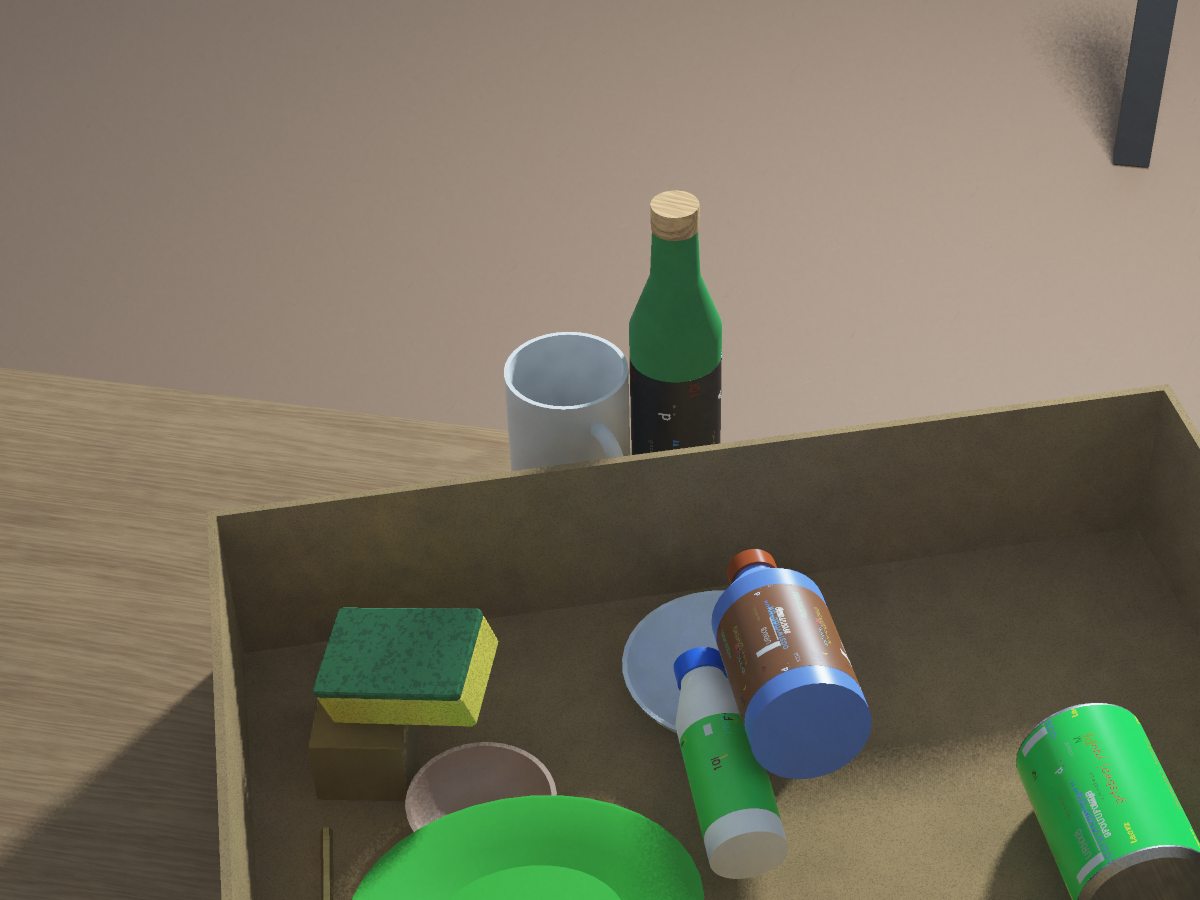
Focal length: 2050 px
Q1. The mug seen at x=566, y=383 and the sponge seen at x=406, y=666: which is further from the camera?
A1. mug

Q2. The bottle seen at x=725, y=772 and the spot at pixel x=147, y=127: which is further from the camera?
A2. spot at pixel x=147, y=127

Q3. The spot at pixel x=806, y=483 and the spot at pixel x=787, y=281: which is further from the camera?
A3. spot at pixel x=787, y=281

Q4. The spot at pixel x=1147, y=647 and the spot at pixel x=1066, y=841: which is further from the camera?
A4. spot at pixel x=1147, y=647

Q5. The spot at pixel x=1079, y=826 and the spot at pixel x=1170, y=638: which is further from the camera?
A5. spot at pixel x=1170, y=638

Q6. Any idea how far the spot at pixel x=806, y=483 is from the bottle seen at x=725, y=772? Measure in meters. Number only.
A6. 0.23

